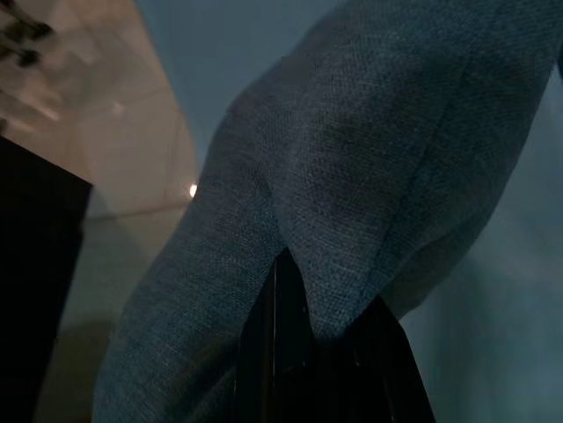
> How far do you reckon the spot at x=211, y=185 is from the grey fabric at x=351, y=176 in metres?
0.067 m
> I'm trying to figure out if the spot at x=211, y=185 or the grey fabric at x=351, y=176 is closer to the camera. Which?
the grey fabric at x=351, y=176
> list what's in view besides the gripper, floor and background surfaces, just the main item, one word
fabric
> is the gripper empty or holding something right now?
It's holding something, with its dark fingers gripping the bottom of it.
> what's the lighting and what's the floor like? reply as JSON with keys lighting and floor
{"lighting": "dim", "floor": "tiled"}
> What's the depth of the spot at x=303, y=280 in this frame in metres?
0.075 m
> For the spot at x=336, y=316 and the spot at x=113, y=371, whose distance to the camera is larger?
the spot at x=113, y=371
